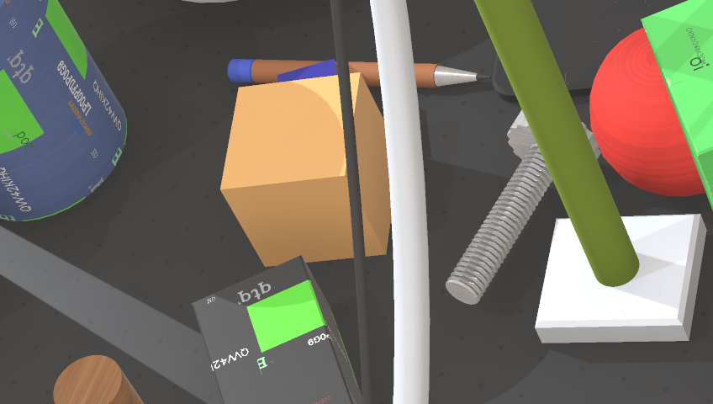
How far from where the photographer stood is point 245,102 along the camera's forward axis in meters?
1.248

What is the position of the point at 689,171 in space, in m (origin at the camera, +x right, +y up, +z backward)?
(0.134, 0.012, -1.172)

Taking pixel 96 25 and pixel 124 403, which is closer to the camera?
pixel 124 403

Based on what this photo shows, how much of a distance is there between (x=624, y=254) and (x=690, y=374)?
0.178 feet

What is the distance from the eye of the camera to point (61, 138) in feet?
4.222

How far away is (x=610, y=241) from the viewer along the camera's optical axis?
3.787ft

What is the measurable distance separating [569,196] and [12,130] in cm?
27.3

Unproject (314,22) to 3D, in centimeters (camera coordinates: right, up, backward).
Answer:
(-2.0, 8.3, -134.4)

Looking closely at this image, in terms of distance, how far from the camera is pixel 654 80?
1.167 meters

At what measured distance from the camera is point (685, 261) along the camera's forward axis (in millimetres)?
1172

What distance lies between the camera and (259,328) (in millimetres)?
1190

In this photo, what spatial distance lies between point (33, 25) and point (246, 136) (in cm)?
10.5

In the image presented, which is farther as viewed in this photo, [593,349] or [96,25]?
[96,25]

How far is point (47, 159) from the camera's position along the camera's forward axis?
4.230ft

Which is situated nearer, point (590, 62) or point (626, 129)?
point (626, 129)

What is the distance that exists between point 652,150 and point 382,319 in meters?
0.140

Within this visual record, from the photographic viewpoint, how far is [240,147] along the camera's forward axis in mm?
1232
